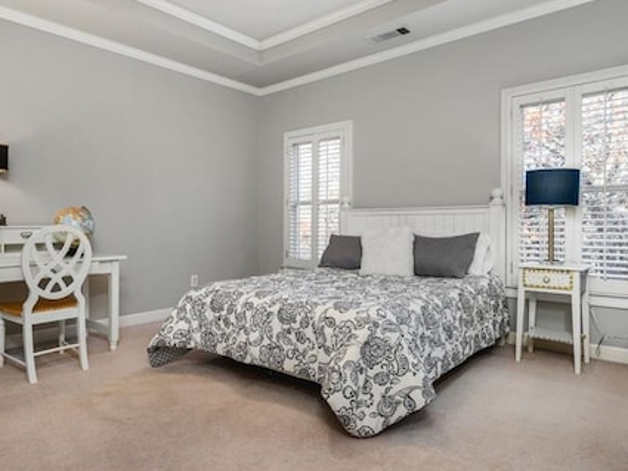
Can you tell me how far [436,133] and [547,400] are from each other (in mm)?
2394

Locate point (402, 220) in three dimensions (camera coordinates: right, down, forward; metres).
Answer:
(0.80, -0.15, 4.43)

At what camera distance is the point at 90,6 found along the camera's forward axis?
10.9 feet

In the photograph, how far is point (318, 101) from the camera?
5.09 meters

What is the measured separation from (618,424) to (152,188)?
393cm

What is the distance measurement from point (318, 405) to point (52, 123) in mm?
3092

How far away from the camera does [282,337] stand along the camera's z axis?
263 centimetres

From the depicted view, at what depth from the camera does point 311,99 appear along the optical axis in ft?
16.9

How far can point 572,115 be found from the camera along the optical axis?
3.58m

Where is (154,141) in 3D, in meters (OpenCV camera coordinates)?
(-1.60, -0.95, 4.51)

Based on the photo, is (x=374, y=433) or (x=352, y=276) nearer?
(x=374, y=433)

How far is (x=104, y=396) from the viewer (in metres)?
2.58

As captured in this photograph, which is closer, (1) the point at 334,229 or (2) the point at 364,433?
(2) the point at 364,433

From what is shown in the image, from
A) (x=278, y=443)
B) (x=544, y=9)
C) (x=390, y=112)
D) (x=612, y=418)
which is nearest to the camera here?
(x=278, y=443)

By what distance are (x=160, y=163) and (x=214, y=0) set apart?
166 centimetres

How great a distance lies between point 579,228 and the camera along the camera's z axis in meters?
3.59

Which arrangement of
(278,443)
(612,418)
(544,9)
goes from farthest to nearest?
1. (544,9)
2. (612,418)
3. (278,443)

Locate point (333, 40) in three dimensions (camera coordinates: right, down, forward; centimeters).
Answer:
(16, -177, 419)

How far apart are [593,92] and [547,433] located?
7.98 ft

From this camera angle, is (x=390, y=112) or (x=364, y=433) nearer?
(x=364, y=433)

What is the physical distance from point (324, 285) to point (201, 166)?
8.05 ft

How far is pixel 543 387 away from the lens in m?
2.97

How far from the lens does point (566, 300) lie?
3.64m
